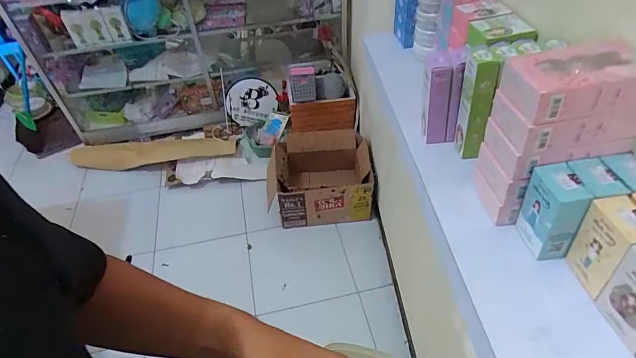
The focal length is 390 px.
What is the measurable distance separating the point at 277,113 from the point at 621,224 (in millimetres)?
1657

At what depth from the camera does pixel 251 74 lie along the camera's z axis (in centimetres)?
177.8

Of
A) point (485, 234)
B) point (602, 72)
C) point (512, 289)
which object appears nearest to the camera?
point (602, 72)

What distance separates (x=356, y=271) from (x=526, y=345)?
1.214 m

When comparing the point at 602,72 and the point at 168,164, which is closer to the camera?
the point at 602,72

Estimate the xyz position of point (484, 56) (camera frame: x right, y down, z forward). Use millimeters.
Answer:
(183, -134, 427)

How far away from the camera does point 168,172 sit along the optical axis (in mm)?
1780

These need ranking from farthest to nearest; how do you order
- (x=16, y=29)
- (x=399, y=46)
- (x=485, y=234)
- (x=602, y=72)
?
(x=16, y=29) > (x=399, y=46) > (x=485, y=234) > (x=602, y=72)

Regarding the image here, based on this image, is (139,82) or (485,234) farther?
(139,82)

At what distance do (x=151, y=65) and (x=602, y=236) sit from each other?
5.803 ft

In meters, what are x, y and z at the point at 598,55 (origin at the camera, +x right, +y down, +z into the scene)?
(0.241, -0.106, 0.333)

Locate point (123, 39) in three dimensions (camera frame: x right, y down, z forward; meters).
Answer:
(-0.773, -0.553, 1.544)

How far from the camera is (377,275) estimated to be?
1.496m

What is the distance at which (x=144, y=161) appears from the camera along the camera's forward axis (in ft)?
6.055

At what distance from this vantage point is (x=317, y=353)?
31.5cm

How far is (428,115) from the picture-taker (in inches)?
20.23

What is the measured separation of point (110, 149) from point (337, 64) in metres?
1.163

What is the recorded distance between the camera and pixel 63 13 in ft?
4.799

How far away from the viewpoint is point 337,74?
184.0 cm

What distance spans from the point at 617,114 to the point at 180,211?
1.721m

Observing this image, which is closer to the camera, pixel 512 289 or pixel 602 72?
pixel 602 72

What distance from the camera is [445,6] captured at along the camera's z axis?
1.989ft

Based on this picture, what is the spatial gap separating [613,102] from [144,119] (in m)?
1.903
